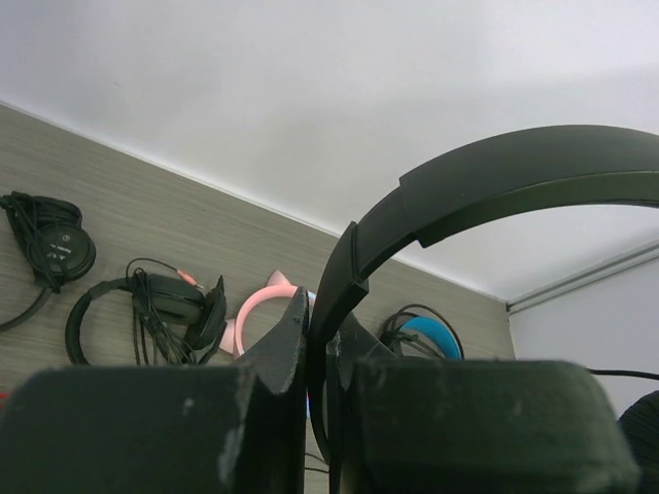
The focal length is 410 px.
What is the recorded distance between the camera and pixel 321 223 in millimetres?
794

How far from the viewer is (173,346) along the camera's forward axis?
51.9 centimetres

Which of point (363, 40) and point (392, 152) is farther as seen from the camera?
point (392, 152)

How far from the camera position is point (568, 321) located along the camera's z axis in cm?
92.4

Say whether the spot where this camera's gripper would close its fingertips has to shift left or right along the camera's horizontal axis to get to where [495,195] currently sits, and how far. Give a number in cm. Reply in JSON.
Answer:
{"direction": "right", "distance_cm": 3.2}

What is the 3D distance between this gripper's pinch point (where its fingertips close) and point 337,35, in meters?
0.44

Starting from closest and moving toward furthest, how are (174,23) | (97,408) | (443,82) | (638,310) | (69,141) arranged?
1. (97,408)
2. (174,23)
3. (443,82)
4. (69,141)
5. (638,310)

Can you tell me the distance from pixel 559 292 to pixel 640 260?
0.18 metres

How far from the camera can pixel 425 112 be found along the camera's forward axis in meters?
0.58

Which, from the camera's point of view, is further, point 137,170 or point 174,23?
point 137,170

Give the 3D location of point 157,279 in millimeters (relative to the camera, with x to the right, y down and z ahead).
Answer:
(-220, 38, 511)

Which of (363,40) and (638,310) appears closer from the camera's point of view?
(363,40)

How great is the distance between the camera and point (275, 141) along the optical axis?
2.064ft

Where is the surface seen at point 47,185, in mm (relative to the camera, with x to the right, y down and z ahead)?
(-390, -87, 551)

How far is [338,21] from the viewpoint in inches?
18.69

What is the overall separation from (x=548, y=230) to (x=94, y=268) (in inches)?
31.13

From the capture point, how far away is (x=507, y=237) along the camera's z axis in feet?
2.68

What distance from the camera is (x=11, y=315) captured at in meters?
0.46

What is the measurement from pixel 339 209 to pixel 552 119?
372 mm

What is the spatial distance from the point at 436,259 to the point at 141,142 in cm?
62.2

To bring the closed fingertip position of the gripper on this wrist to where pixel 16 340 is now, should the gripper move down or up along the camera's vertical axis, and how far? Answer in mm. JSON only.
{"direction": "down", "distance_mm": 86}

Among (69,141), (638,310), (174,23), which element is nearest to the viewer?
(174,23)

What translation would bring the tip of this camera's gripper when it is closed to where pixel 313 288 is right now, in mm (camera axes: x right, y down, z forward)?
(-27, 52, 569)

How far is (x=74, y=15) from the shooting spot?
47.7cm

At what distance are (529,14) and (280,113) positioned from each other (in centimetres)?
33.6

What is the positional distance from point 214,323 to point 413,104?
1.324 feet

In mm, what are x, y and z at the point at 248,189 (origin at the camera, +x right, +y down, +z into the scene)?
(-146, -106, 723)
